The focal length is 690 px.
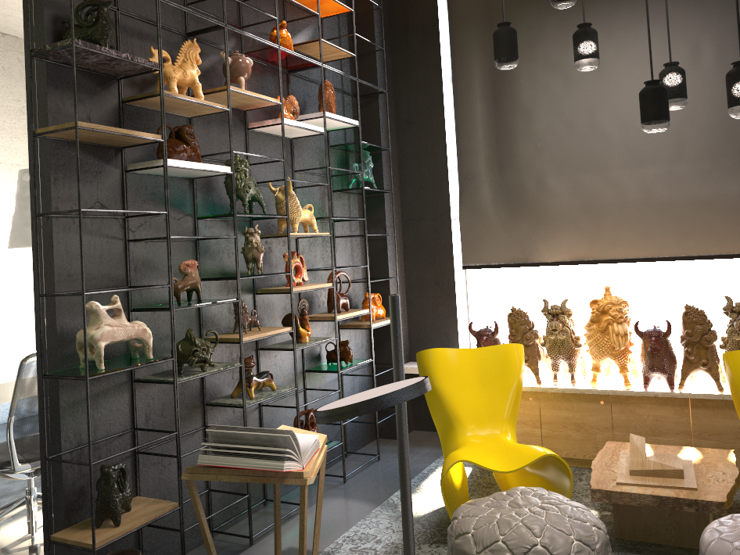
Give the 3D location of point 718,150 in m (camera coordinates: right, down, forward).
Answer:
(2.35, -0.86, 4.64)

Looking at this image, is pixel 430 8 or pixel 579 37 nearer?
pixel 579 37

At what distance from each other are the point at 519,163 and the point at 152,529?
3509mm

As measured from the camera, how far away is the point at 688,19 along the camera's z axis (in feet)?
15.3

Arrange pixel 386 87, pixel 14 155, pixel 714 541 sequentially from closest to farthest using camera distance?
pixel 714 541
pixel 14 155
pixel 386 87

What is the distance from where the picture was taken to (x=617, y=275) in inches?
207

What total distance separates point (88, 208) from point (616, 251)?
141 inches

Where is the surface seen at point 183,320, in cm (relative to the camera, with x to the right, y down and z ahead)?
(-98, 22, 365)

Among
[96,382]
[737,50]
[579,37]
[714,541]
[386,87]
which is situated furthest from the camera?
[386,87]

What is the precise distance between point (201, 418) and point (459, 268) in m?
2.63

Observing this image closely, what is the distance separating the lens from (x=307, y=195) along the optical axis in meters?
4.77

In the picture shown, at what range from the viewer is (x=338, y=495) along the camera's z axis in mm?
4382

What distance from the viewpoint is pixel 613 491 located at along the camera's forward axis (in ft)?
10.9

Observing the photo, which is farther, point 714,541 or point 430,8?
point 430,8

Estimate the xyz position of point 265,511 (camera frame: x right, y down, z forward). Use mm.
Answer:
(-614, 1371, 4176)

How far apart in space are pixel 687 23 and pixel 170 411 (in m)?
4.16

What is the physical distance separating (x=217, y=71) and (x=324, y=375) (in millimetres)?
2189

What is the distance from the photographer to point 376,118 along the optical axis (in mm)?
5444

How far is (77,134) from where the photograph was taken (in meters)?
2.73

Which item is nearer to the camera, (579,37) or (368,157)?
(579,37)

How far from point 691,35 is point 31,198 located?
426 cm

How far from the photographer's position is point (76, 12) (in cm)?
294

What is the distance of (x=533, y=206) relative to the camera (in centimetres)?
518
